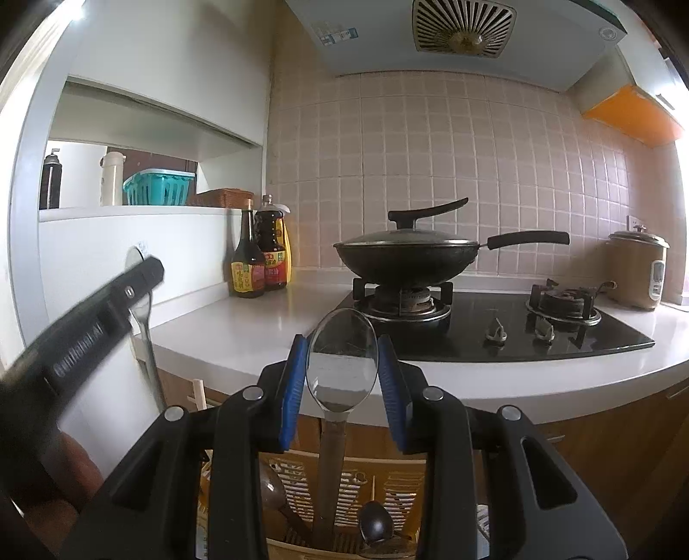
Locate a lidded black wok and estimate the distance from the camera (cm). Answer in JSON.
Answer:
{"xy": [406, 254], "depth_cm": 44.4}

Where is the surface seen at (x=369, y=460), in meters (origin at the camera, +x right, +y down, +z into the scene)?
(0.018, 0.122, 0.150)

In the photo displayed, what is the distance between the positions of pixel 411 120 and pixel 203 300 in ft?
2.743

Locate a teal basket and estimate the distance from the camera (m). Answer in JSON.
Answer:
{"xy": [157, 188], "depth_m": 0.535}

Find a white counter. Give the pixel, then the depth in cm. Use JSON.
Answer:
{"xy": [267, 319], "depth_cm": 54.0}

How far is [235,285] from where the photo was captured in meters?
0.705

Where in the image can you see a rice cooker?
(637, 269)

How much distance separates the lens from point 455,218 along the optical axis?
2.553ft

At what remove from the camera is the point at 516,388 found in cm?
26.1

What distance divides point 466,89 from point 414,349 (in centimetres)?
87.5

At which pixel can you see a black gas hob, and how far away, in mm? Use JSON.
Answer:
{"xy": [495, 323], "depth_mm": 389}

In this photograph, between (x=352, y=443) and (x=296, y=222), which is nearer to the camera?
(x=352, y=443)

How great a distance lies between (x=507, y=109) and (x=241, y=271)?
3.355 ft

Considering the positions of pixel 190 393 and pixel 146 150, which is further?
pixel 146 150

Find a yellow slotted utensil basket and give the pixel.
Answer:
(345, 474)

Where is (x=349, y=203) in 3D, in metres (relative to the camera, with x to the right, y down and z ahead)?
(0.020, -0.255, 0.852)

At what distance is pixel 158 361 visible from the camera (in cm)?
39.0

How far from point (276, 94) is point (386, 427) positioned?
110.3 cm

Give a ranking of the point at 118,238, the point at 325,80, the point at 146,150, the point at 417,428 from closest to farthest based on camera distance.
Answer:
1. the point at 417,428
2. the point at 118,238
3. the point at 146,150
4. the point at 325,80

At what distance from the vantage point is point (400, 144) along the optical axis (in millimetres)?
773

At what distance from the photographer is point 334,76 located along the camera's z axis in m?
0.766

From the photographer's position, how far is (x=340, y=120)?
80.0cm

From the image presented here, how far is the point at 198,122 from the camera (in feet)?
1.843
